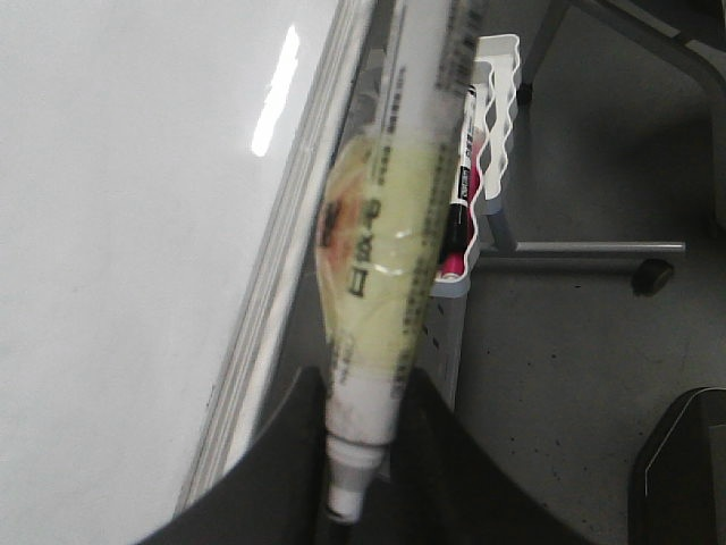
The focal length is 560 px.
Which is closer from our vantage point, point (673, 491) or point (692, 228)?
point (673, 491)

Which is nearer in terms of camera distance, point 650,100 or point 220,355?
point 220,355

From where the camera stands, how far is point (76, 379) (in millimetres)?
190

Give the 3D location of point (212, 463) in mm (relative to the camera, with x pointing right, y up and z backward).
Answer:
(-53, -75, -197)

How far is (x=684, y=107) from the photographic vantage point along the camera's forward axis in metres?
1.20

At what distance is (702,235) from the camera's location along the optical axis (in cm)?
105.8

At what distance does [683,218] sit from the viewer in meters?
1.08

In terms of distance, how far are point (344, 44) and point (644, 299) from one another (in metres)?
0.93

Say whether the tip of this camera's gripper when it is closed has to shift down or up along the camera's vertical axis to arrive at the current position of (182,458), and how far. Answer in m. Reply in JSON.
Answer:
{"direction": "down", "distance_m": 0.039}

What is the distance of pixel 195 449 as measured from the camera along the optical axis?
19.9 centimetres

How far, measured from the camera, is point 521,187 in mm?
1201

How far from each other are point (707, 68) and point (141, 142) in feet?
2.72

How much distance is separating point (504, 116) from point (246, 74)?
10.34 inches

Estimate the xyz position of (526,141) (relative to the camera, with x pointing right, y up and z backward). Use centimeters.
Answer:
(36.4, 24.2, -125.1)

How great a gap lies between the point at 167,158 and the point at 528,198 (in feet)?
3.45

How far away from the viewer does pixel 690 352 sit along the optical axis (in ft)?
3.18

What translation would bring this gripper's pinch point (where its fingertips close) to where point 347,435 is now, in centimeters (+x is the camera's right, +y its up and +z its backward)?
(-0.3, -0.2, 1.1)

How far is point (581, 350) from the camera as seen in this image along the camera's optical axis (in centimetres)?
101.9

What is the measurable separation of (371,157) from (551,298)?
1050 millimetres

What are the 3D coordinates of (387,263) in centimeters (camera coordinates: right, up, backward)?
(0.4, -0.3, -10.0)

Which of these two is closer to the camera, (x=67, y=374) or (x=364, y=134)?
(x=364, y=134)

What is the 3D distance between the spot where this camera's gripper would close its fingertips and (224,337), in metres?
0.11

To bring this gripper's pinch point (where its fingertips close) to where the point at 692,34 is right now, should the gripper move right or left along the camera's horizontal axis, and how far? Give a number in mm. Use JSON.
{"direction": "right", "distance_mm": 437}

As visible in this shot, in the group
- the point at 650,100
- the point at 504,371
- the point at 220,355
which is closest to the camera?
the point at 220,355

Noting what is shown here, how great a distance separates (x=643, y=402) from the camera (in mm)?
952

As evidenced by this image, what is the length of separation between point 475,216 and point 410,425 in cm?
32.4

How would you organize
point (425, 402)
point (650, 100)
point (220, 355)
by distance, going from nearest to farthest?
point (425, 402) → point (220, 355) → point (650, 100)
